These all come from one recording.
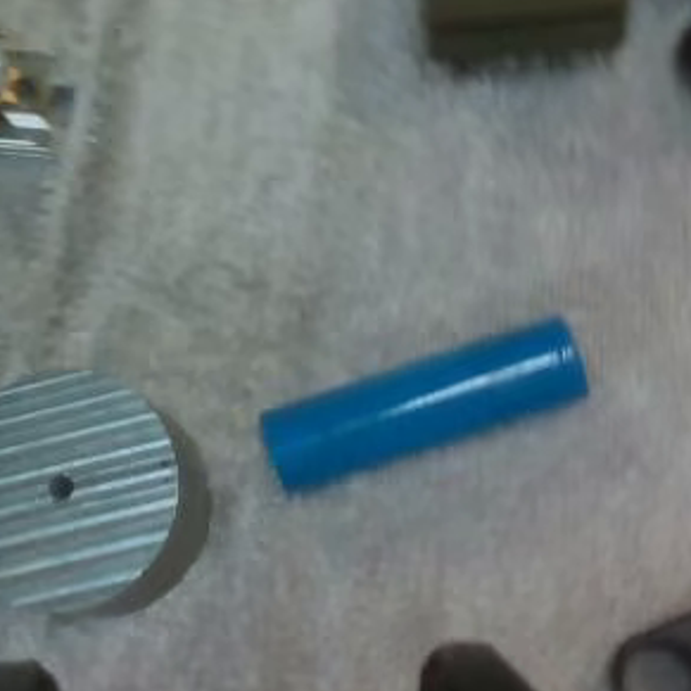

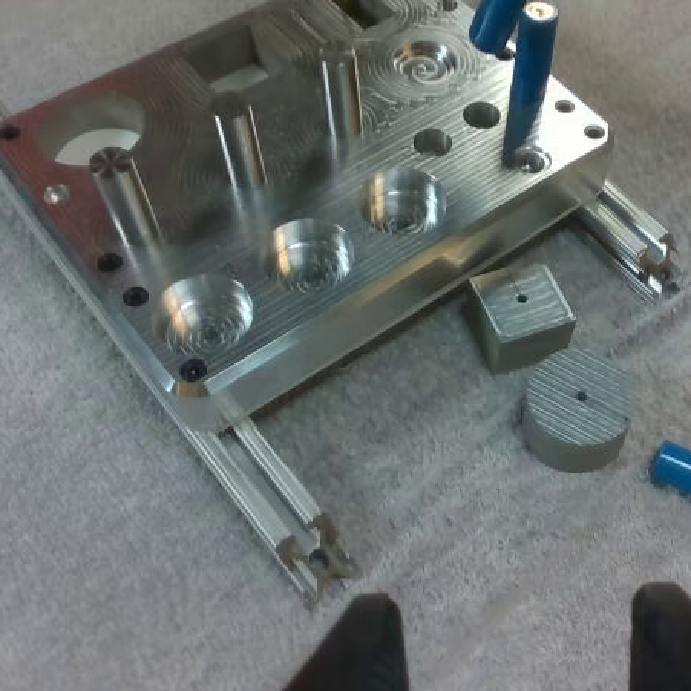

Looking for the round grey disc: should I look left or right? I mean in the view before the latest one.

Left

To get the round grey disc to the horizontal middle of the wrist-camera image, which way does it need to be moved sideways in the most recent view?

Left

